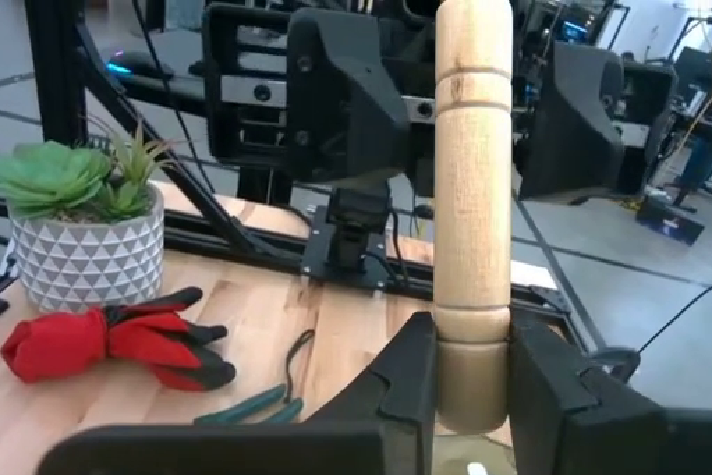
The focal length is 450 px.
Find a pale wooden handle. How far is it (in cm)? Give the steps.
Location: (468, 185)
Endpoints: (435, 216), (511, 216)
Size in the image = 511 - 435 = 76 px
Real size ~ 1.7 cm
Distance from the camera = focal length * real size / size in the image = 450 * 1.7 / 76 = 10.1 cm
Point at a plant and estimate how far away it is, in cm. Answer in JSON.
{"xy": [48, 178], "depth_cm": 41.8}
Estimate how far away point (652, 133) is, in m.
0.189
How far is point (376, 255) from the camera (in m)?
0.705
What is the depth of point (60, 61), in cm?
48.6
